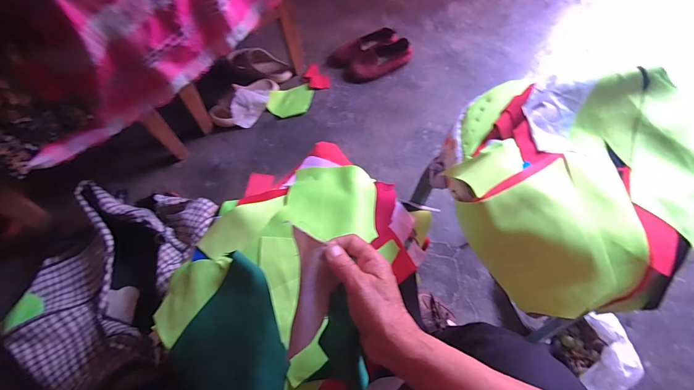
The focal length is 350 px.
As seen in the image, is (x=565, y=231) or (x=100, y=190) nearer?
(x=565, y=231)

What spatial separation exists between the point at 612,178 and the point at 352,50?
2.707ft

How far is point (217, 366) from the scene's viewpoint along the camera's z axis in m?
0.416

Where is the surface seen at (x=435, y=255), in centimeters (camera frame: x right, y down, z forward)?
(20.4, 13.9, 80.4)

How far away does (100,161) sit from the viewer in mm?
863

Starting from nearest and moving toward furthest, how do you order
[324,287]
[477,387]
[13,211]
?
[477,387]
[324,287]
[13,211]

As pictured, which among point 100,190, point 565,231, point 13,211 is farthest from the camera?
point 100,190

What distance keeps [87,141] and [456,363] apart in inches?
29.89

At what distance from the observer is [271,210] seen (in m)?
0.496

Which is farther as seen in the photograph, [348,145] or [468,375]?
[348,145]

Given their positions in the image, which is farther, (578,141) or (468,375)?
(578,141)

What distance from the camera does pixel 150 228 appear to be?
74.5 centimetres

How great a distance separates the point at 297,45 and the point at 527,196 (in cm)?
83.0

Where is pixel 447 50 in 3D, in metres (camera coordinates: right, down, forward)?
(0.318, -0.459, 1.107)

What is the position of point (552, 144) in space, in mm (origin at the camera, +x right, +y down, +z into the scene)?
(256, -63, 434)

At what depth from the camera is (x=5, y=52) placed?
0.530 meters

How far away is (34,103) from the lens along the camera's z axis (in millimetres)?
594

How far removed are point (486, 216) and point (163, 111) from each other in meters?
0.777

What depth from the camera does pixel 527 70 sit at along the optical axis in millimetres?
1104

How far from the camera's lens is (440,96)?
102.3 cm

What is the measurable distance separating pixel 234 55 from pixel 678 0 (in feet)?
5.078

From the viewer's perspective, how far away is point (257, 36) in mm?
1133

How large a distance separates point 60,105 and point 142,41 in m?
0.184
